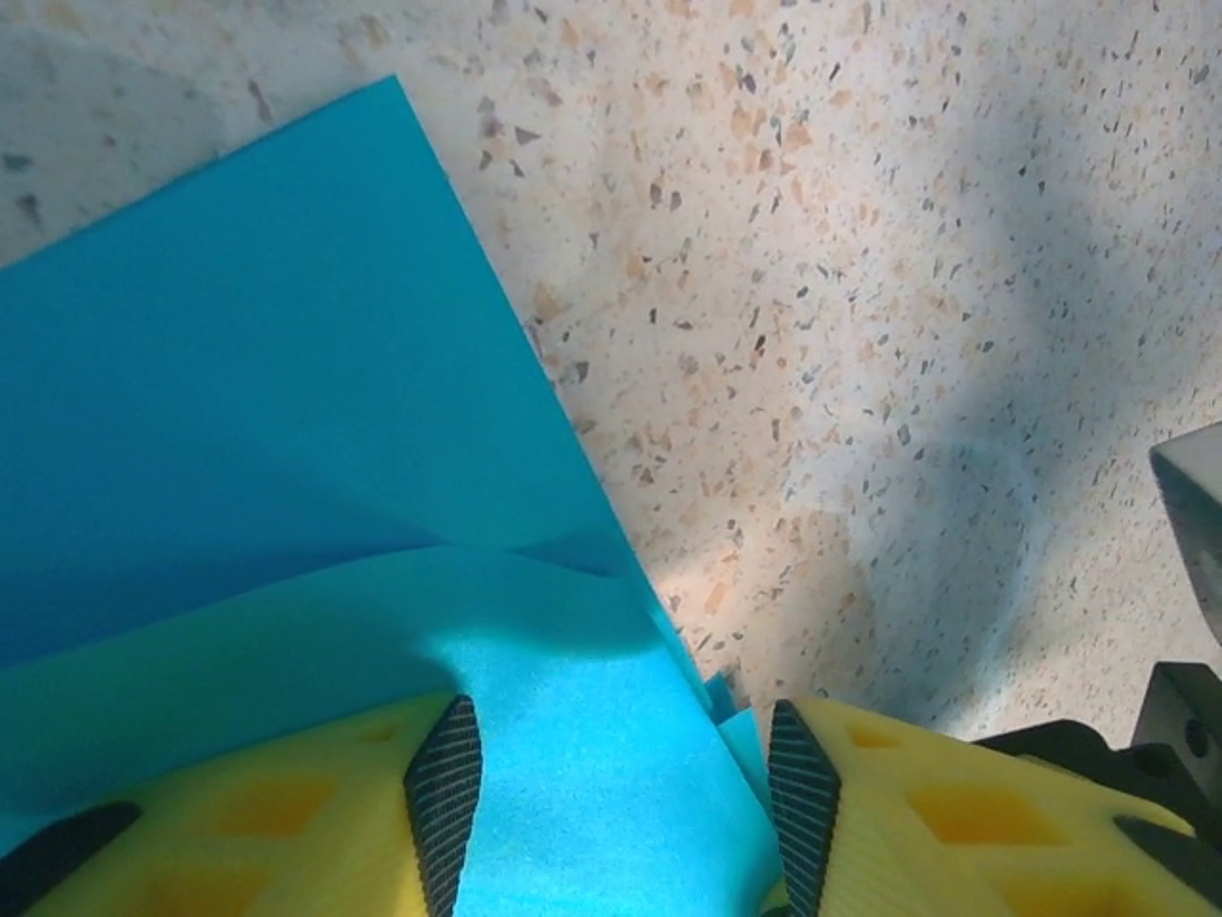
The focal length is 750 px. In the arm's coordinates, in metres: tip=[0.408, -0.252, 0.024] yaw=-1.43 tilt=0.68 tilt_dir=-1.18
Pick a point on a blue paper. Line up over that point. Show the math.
Blue paper: pixel (621, 810)
Spot straight below the gripper: (588, 702)
Error right in the picture ≈ 0.007 m
Error up in the picture ≈ -0.024 m
Picture right, in the arm's axes = (cos(yaw), sin(yaw)) = (cos(-1.43), sin(-1.43)) = (0.140, -0.990)
Picture up, in the arm's axes = (-sin(yaw), cos(yaw)) = (0.990, 0.140)
Move = error right × picture right + error up × picture up = 0.007 × (0.140, -0.990) + (-0.024) × (0.990, 0.140) = (-0.023, -0.010) m
Goal = tip + move = (0.408, -0.252) + (-0.023, -0.010) = (0.385, -0.262) m
Distance to move = √((-0.023)² + (-0.010)²) = 0.025 m
Lined up before the move (within 0.02 m)? 0.025 ≥ 0.02, so no
